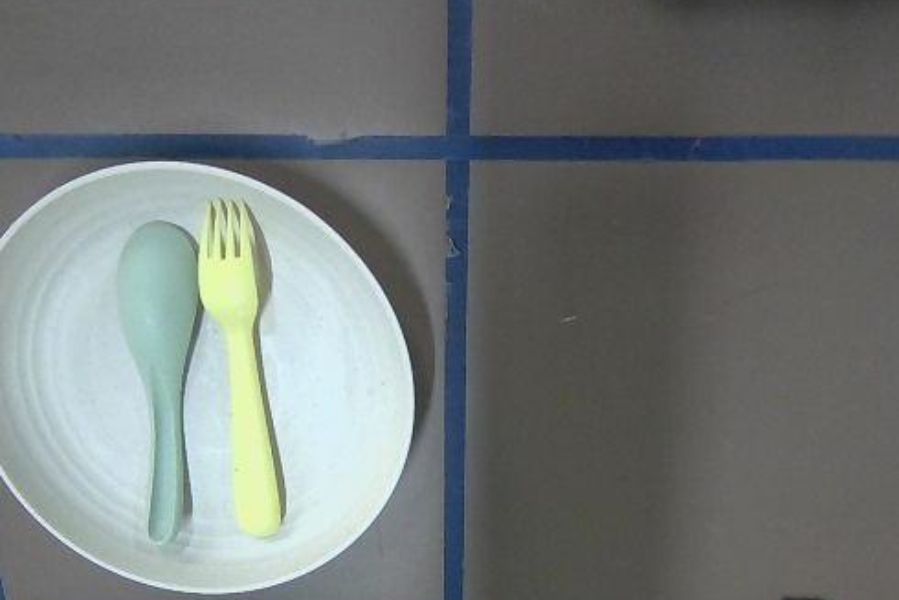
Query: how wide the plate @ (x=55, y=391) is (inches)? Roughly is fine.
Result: ~8 inches
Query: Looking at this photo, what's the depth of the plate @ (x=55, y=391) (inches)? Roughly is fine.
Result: ~16 inches
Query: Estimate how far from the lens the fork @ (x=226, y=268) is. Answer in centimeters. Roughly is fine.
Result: ~36 centimeters
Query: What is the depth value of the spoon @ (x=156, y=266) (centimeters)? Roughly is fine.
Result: ~37 centimeters
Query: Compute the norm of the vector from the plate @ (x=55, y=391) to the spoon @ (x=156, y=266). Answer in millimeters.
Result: ~84 millimeters
